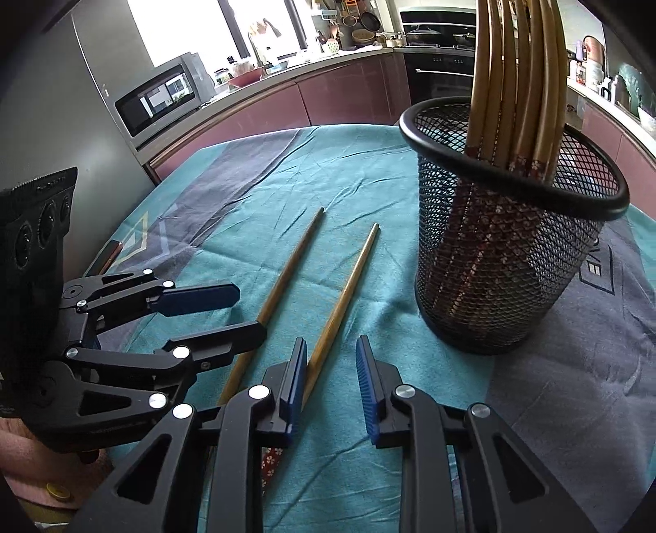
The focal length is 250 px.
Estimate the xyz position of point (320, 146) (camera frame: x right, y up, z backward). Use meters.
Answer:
(-0.012, 0.169, -0.277)

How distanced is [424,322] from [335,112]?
1366 millimetres

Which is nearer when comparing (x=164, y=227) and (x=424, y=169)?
(x=424, y=169)

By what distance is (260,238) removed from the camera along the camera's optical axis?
0.201m

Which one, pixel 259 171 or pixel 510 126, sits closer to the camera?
pixel 510 126

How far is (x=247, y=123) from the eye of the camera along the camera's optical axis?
0.724 m

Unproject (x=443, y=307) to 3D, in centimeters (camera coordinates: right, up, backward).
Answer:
(5.2, -1.1, -10.8)

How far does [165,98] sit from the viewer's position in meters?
0.551

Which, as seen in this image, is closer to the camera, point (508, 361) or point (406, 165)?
point (508, 361)

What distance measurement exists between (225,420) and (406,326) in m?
0.098

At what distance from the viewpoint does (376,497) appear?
80 mm

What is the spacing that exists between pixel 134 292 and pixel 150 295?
0.012 m

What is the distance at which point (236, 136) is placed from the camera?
27.94 inches

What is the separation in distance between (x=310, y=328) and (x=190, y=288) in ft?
0.257

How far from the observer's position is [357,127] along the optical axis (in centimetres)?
27.0

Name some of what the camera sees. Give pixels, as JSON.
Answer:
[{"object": "black wire-mesh cup", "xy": [504, 262]}]

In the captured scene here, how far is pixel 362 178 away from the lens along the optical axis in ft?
0.719

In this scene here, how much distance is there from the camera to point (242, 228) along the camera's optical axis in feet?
0.716
